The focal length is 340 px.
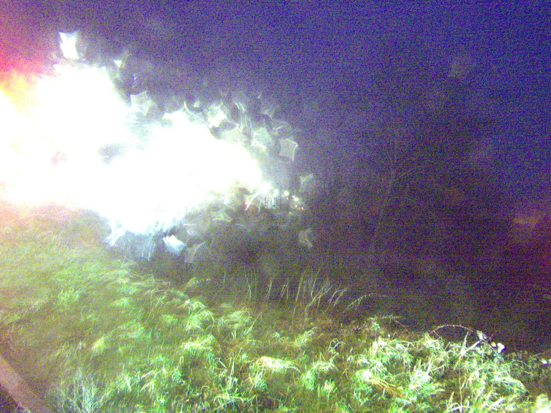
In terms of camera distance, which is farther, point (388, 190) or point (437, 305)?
point (388, 190)

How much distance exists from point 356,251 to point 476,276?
2384 centimetres

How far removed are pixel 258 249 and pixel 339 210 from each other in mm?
11564

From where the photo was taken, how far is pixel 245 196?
3291cm

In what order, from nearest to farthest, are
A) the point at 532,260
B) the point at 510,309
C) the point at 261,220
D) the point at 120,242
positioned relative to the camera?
the point at 120,242, the point at 510,309, the point at 261,220, the point at 532,260

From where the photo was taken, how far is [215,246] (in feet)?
102

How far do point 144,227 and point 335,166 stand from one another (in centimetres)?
5985

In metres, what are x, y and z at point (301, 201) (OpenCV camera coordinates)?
(4.26, -0.76, 55.94)

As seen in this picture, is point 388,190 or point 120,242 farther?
point 388,190

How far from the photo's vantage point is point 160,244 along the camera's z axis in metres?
21.1

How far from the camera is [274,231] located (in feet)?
111

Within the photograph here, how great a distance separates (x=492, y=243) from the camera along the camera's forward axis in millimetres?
69120

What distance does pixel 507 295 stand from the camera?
26.6 m

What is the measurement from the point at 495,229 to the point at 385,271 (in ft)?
34.3

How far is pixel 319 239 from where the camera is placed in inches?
1045

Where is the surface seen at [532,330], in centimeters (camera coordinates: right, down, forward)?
(1615, 750, 2028)

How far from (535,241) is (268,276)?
227 feet

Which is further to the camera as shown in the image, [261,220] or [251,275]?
[261,220]

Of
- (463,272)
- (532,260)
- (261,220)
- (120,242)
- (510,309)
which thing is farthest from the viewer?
(532,260)

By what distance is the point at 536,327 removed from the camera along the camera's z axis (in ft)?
68.1

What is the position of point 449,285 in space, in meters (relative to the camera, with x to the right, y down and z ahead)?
(15.17, 6.62, 28.63)

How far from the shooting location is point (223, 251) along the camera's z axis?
97.2ft

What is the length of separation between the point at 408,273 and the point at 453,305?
4236mm
